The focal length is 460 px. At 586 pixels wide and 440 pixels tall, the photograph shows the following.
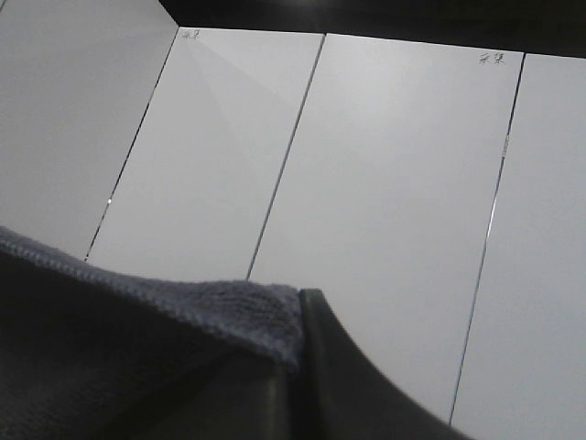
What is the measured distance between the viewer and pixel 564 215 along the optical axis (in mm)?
595

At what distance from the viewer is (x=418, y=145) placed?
68.5 cm

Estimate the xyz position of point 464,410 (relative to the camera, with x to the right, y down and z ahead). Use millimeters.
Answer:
(209, 250, 563)

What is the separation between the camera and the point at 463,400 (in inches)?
22.29

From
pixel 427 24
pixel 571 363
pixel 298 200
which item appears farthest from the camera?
pixel 427 24

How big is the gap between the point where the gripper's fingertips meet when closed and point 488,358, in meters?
0.54

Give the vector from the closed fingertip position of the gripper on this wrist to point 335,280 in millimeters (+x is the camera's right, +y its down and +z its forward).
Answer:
(61, 78, 540)

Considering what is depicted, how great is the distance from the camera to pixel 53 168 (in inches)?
31.32

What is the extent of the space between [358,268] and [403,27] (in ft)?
4.54

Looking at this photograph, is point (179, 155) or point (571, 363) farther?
point (179, 155)

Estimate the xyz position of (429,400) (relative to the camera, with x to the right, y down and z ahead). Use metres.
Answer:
(0.170, 0.244, 0.576)

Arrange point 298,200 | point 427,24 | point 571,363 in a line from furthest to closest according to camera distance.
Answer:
point 427,24 > point 298,200 > point 571,363

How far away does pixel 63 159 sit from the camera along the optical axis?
0.81m

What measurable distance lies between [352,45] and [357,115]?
0.468 ft

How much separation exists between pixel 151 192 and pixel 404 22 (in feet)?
4.37

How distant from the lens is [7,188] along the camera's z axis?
74.5 centimetres

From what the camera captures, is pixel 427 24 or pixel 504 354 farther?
pixel 427 24

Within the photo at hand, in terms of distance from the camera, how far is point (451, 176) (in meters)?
0.65

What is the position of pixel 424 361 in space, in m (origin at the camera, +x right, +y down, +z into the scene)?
(0.168, 0.201, 0.591)

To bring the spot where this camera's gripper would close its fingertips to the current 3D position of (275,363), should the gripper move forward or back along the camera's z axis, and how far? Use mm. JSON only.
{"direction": "back", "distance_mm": 39}

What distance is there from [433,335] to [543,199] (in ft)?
0.75

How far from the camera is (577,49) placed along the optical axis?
61.15 inches

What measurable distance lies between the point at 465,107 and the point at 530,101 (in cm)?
8.5

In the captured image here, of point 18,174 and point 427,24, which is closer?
point 18,174

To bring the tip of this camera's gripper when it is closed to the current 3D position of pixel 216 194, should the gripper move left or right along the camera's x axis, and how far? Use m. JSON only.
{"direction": "left", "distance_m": 0.132}

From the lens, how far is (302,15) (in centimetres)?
180.2

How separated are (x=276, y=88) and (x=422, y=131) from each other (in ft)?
0.91
